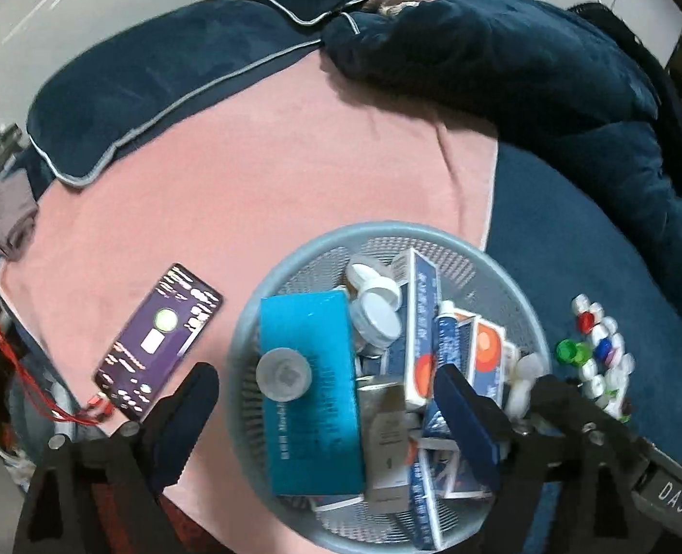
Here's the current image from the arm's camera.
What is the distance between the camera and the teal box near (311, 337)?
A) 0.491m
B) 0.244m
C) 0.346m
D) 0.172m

D) 0.172m

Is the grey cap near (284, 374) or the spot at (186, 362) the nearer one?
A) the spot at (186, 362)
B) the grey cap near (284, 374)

B) the grey cap near (284, 374)

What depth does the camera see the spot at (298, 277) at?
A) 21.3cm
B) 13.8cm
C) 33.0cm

A) 21.3cm

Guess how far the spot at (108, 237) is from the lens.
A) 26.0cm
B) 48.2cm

A) 26.0cm

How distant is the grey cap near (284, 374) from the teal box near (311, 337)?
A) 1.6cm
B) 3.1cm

B) 3.1cm

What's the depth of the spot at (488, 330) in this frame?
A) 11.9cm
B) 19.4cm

B) 19.4cm

